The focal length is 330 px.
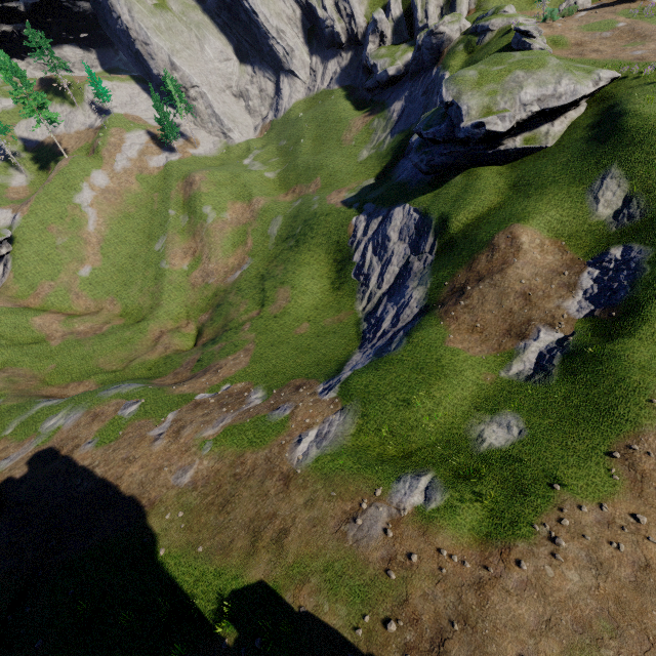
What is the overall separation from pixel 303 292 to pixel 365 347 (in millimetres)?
13088

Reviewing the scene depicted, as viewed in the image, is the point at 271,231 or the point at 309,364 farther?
the point at 271,231

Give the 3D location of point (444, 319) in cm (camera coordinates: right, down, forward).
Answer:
(836, -63, 2358)

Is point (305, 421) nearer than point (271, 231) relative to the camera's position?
Yes

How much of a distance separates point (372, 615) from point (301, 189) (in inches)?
2061

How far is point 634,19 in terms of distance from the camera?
33.7 m

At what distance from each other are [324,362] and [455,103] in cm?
2482

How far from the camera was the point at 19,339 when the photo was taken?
40469 mm

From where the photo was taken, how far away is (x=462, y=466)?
632 inches

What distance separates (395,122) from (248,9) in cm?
3861

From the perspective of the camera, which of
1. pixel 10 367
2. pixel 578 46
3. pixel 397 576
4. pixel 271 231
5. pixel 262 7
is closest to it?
pixel 397 576

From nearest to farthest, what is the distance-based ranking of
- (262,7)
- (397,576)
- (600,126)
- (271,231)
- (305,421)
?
1. (397,576)
2. (305,421)
3. (600,126)
4. (271,231)
5. (262,7)

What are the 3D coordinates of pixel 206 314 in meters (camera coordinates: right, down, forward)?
(-16.46, -1.87, 44.44)

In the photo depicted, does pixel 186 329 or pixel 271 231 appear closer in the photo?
pixel 186 329

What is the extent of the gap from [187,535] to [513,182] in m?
34.0

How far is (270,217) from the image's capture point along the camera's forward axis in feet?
164

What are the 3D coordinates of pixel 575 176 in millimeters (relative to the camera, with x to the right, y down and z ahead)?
(17947, -10962, 23781)

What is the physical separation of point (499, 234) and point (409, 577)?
74.7 feet

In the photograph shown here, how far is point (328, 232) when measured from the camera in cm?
4159

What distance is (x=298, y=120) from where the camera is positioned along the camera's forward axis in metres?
62.0

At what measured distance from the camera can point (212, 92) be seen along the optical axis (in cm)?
6406

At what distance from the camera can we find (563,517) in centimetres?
1284

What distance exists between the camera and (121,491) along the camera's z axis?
20.4 metres
